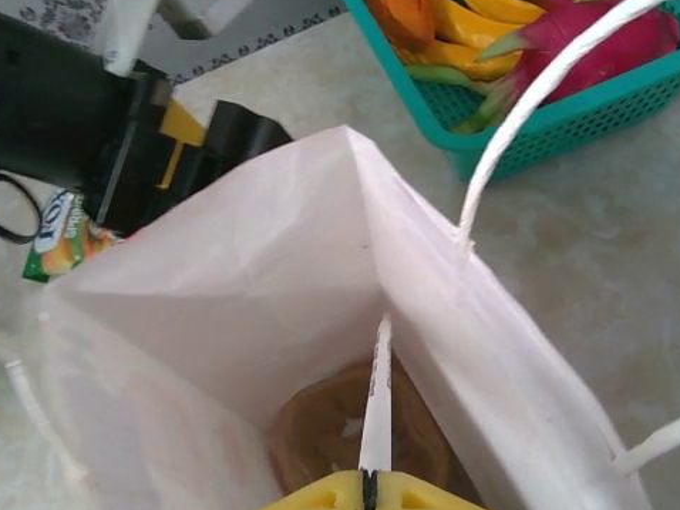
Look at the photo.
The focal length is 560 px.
[INFO] camera depth of point (239, 83): 61 cm
[INFO] larger camera distance point (307, 64) or point (313, 363): Point (307, 64)
[INFO] proximity winner point (554, 183) vs point (67, 443): Point (67, 443)
